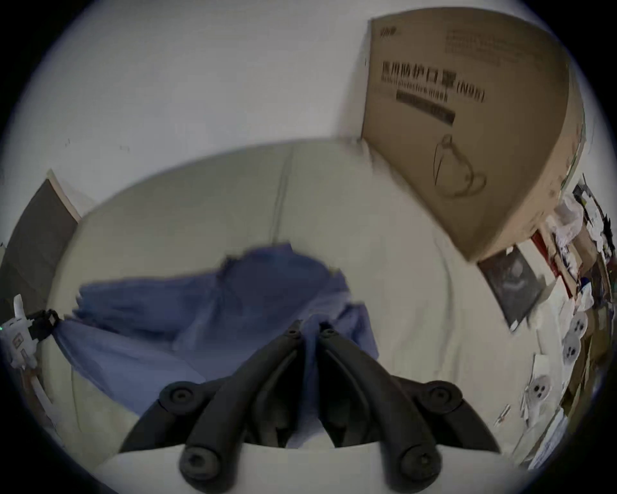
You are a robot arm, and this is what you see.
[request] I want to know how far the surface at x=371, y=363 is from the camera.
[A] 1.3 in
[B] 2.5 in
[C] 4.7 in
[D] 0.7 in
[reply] B
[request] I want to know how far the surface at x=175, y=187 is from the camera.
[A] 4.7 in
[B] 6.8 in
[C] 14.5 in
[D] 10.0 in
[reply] C
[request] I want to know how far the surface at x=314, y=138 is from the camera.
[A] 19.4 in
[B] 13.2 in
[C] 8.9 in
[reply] A
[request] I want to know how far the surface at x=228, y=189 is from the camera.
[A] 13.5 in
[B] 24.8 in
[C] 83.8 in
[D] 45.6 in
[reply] A
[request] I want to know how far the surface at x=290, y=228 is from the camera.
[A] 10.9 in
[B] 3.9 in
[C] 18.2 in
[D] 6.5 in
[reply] A
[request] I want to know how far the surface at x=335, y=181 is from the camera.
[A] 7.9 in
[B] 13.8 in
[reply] B
